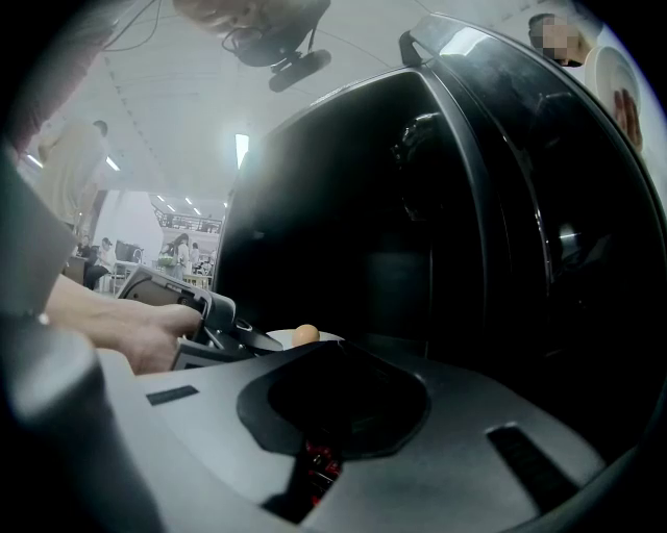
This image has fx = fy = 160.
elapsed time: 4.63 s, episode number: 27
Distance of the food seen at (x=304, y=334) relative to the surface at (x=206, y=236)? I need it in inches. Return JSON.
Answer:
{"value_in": 180.3}
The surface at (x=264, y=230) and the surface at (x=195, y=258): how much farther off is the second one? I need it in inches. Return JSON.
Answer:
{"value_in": 110.4}
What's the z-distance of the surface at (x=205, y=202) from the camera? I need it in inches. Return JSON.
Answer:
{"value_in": 125.3}
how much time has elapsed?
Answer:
4.63 s
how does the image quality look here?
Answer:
it's a hazy, soft fisheye shot with black corners and some glare from the ceiling lights.
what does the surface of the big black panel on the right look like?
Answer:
it's smooth and glossy, with shiny reflections on it.
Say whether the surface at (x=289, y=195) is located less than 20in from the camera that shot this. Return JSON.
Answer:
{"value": true}
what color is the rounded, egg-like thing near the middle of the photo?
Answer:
tan or light brown
